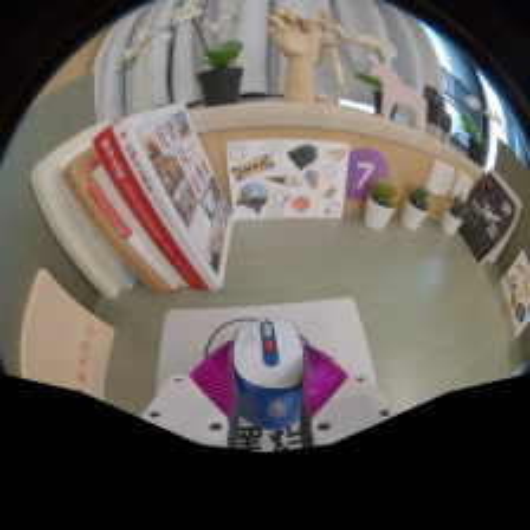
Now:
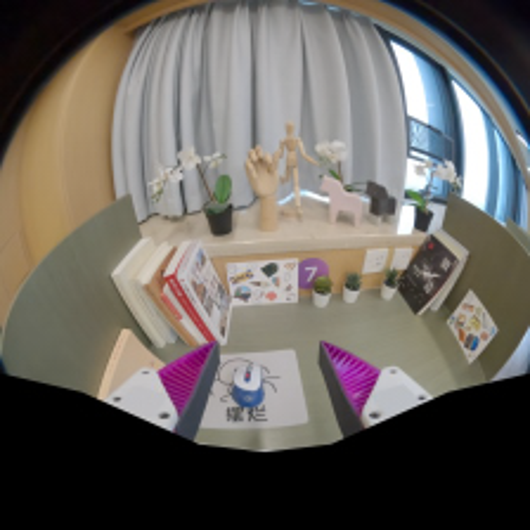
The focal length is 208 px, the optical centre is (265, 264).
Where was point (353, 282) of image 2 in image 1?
[422, 198]
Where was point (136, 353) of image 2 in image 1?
[57, 314]
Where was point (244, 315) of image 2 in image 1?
[254, 236]
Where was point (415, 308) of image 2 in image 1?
[478, 255]
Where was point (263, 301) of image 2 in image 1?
[287, 213]
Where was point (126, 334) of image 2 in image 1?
[41, 277]
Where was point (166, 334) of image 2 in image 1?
[117, 275]
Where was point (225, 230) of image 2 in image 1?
[229, 100]
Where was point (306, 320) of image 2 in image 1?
[361, 247]
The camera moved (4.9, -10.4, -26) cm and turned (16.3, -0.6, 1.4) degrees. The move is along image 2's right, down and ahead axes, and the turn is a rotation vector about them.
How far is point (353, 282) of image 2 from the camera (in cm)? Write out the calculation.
In image 1: (422, 198)
Lens distortion: too large to triangulate
Depth ≈ 60.6 cm
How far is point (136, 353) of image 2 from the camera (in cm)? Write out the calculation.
In image 1: (57, 314)
Lens distortion: too large to triangulate
Depth ≈ 37.7 cm
